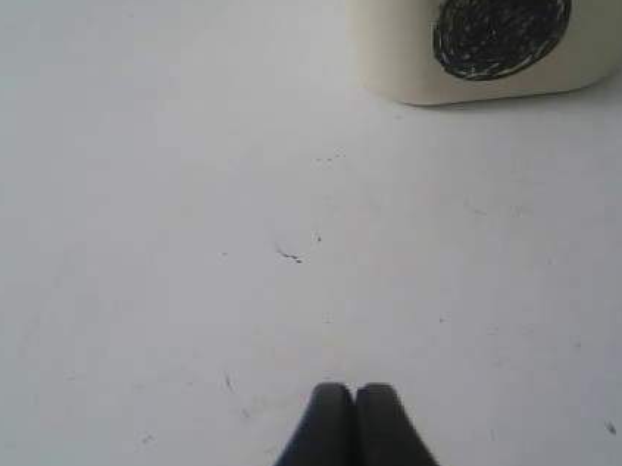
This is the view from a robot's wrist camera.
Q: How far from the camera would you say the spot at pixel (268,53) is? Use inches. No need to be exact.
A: 18 inches or so.
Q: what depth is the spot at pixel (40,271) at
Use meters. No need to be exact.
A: That's 0.33 meters.
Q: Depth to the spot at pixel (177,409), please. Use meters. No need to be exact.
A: It's about 0.27 meters away.
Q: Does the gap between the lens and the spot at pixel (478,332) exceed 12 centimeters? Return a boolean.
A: True
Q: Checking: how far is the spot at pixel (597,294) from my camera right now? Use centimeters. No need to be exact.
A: The camera is 29 centimeters from the spot at pixel (597,294).
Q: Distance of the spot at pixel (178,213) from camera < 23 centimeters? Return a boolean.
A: False
